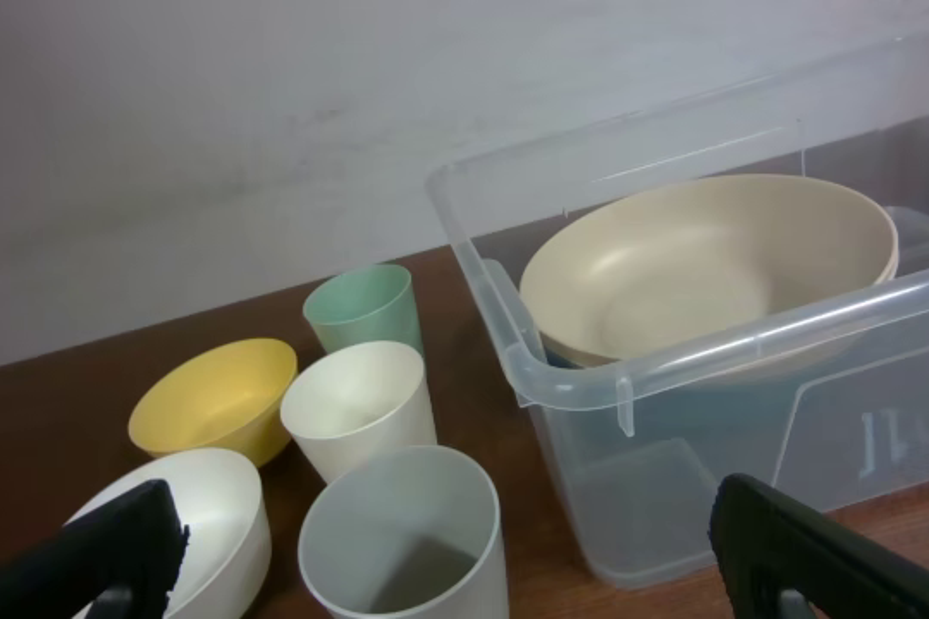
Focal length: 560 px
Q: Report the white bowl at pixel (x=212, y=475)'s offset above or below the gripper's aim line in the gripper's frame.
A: The up/down offset of the white bowl at pixel (x=212, y=475) from the tool axis, in the gripper frame, is 158 mm down.
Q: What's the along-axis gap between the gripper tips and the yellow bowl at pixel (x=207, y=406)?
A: Approximately 282 mm.
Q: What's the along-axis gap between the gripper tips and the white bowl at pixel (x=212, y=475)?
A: Approximately 179 mm.
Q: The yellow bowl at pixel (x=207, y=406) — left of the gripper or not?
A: Yes.
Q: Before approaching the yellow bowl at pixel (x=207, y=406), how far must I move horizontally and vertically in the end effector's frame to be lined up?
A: It's 190 mm left and 183 mm down in the gripper's frame.
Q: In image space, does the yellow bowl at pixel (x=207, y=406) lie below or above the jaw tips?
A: In the image, the yellow bowl at pixel (x=207, y=406) is above the jaw tips.
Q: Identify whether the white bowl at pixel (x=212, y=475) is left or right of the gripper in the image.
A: I'd say left.
